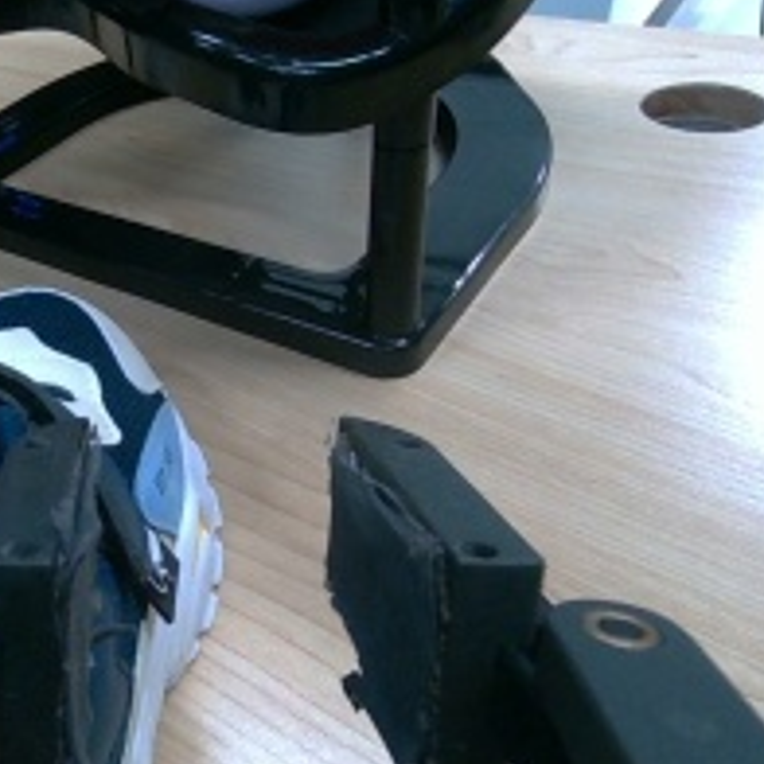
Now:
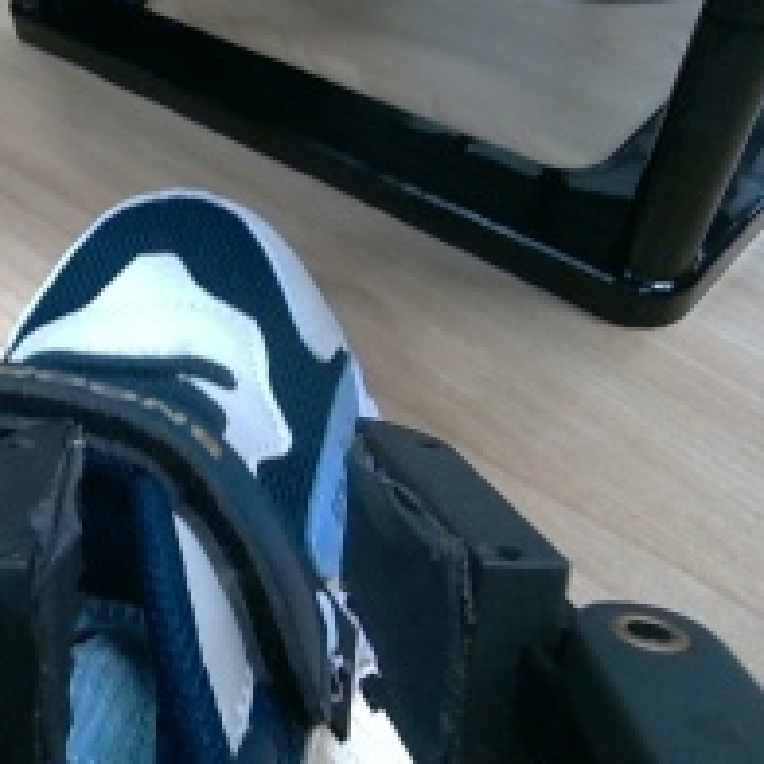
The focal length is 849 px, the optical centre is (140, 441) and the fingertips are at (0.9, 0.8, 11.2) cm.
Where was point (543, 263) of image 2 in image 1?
[315, 338]
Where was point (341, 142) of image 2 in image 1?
[158, 266]
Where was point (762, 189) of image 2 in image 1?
[459, 277]
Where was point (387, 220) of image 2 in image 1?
[198, 321]
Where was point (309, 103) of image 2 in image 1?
[133, 242]
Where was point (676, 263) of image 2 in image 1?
[404, 326]
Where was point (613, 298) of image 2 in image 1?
[368, 356]
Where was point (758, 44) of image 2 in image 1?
[408, 161]
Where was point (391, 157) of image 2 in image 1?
[197, 274]
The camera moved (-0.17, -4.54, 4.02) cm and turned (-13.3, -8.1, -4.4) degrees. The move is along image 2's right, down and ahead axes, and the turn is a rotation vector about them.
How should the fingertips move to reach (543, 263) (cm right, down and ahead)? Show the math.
Match in image 1: (315, 338)
Lens distortion: small
Without the rotation = (315, 338) rotated by (13.3, 8.1, 4.4) degrees = (476, 140)
Parallax in y = 140 - 263 = -123 px
Pixels from centre = 140 - 441 = -301 px
Depth = (focal length · move down - pixels from centre · move ahead) / parallax = (849 · (-4.54) - (-301) · 4.02) / (-123) = (-3854.46 - (-1210.02)) / (-123) = -2644.44 / (-123) = 21.5 cm
Right of the camera = (x - centre x) · depth / focal length = (543 - 140) · 21.5 / 849 = 10.2 cm
Down from the camera = (y - centre y) · depth / focal length = (263 - 441) · 21.5 / 849 = -4.5 cm
From the fingertips = (right, down, depth) - fingertips = (10.2, -4.5, 21.5) - (0.9, 0.8, 11.2) = (9.3, -5.3, 10.3) cm
Between the fingers? no
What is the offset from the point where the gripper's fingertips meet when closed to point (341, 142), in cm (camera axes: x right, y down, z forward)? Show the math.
Match in image 1: (158, 266)
Lens distortion: small
Without the rotation = (158, 266) rotated by (13.3, 8.1, 4.4) degrees = (309, 49)
Parallax in y = 49 - 142 = -93 px
Pixels from centre = 49 - 441 = -392 px
Depth = (focal length · move down - pixels from centre · move ahead) / parallax = (849 · (-4.54) - (-392) · 4.02) / (-93) = (-3854.46 - (-1575.84)) / (-93) = -2278.62 / (-93) = 24.5 cm
Right of the camera = (x - centre x) · depth / focal length = (341 - 140) · 24.5 / 849 = 5.8 cm
Down from the camera = (y - centre y) · depth / focal length = (142 - 441) · 24.5 / 849 = -8.6 cm
From the fingertips = (right, down, depth) - fingertips = (5.8, -8.6, 24.5) - (0.9, 0.8, 11.2) = (4.9, -9.4, 13.3) cm
Between the fingers? no
